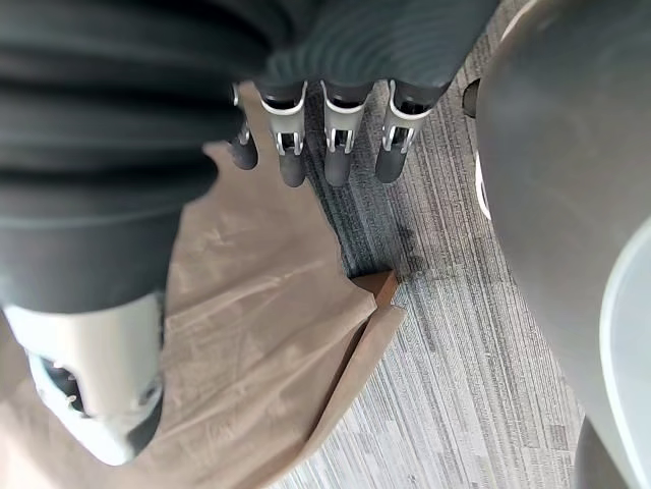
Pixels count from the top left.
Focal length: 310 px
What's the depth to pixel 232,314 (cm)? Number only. 28.7
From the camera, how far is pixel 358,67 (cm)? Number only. 7.5
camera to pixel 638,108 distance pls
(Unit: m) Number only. 0.062
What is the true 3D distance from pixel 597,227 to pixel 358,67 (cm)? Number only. 6.7
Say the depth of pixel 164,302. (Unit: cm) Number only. 7.1
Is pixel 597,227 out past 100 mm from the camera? No.
